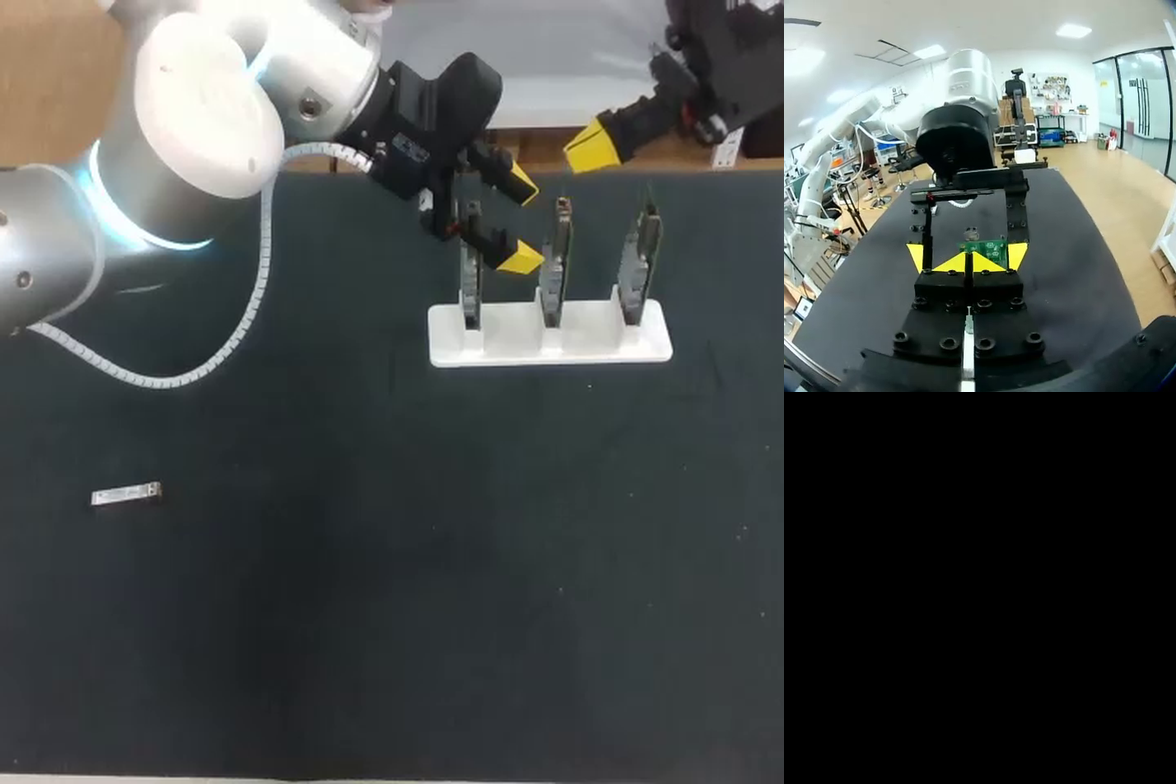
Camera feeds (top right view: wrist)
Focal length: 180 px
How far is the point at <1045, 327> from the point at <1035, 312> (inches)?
1.4 inches
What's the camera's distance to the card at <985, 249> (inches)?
7.8 inches
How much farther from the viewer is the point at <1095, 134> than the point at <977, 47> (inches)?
34.2 inches
